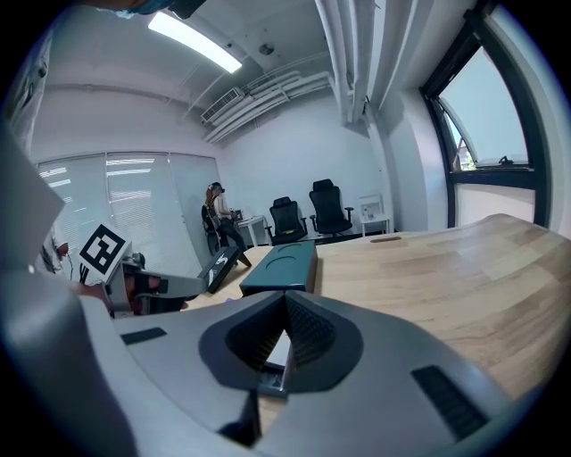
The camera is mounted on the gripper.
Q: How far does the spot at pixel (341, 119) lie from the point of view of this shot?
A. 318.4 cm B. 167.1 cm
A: B
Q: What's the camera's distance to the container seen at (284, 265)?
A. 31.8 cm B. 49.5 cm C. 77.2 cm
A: A
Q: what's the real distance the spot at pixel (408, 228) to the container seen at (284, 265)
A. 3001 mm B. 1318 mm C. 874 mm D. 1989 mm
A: D
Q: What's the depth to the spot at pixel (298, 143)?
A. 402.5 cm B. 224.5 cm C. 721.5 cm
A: B
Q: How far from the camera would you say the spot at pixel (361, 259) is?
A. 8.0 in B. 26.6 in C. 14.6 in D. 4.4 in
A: C
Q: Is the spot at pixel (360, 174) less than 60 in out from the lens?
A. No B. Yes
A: A
